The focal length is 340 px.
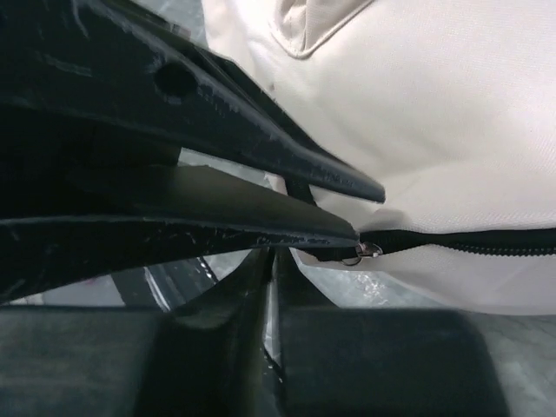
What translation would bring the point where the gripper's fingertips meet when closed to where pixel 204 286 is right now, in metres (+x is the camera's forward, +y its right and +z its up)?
(0.188, -0.074, -0.060)

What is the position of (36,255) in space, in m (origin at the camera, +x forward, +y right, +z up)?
(0.070, -0.052, -0.010)

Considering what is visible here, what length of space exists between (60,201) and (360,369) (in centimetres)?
6.8

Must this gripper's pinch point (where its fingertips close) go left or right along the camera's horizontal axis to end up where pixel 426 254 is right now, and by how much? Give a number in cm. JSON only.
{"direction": "right", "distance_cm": 6.2}

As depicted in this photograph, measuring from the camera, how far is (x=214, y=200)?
0.096 meters

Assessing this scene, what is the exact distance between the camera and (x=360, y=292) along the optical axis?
25.4 centimetres

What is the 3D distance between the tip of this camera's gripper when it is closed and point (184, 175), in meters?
0.057

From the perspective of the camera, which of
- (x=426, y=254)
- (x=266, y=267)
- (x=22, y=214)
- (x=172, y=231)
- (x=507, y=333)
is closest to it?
(x=22, y=214)

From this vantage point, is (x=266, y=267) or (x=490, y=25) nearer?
(x=266, y=267)

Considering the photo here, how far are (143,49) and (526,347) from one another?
24.0cm

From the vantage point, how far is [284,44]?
7.97 inches

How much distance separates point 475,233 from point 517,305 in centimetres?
6.8

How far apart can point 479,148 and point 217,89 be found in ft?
0.425

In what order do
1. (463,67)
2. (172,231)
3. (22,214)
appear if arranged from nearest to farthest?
(22,214) < (172,231) < (463,67)

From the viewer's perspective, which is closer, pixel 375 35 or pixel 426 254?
pixel 426 254

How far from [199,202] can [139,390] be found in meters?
0.064

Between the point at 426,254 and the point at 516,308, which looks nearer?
the point at 426,254

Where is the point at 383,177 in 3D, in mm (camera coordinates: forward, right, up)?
(184, 53, 16)

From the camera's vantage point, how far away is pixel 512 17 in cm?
14.7

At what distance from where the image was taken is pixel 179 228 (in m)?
0.089

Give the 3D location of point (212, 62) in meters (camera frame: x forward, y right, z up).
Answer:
(0.113, -0.024, 0.048)

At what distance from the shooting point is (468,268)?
0.473 ft

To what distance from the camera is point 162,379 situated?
0.106 feet

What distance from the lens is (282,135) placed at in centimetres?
9.2

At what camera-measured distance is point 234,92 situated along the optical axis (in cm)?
10.9

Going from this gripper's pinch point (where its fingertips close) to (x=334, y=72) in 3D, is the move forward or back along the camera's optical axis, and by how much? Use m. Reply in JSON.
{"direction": "forward", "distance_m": 0.038}

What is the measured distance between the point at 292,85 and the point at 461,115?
0.094 m
